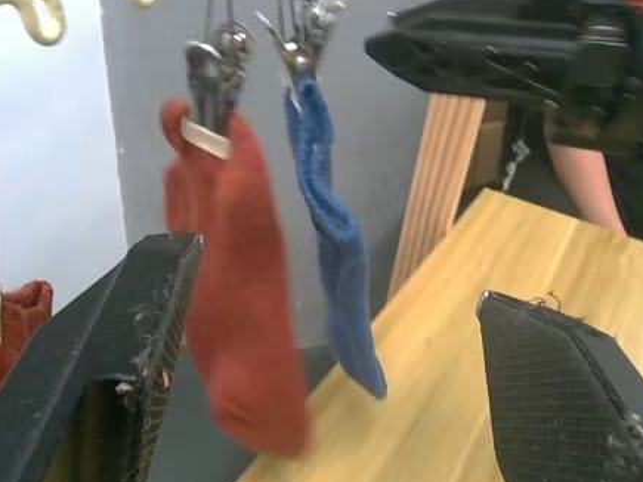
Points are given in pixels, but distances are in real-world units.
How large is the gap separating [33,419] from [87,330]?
1.3 centimetres

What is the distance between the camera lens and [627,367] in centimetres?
7.5

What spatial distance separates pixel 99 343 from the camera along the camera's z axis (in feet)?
0.216

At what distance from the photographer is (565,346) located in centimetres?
8.1

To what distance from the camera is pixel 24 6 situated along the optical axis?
0.144 meters

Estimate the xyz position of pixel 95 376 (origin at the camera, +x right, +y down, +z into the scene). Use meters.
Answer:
(-0.024, 0.015, 0.062)

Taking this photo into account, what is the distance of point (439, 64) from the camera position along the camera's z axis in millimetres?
196

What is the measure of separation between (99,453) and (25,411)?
11mm

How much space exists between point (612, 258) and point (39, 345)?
621mm

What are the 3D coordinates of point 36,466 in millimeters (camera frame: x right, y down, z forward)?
(-27, 21, 53)

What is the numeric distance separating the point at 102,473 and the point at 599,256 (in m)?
0.613

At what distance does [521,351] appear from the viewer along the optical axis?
0.091 metres

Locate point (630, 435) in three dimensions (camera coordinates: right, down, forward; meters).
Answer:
(0.035, 0.022, 0.066)

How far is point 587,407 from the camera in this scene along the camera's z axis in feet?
0.240

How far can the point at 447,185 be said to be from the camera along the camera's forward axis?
21.79 inches

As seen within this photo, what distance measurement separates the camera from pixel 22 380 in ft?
0.203

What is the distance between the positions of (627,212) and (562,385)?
2.956ft
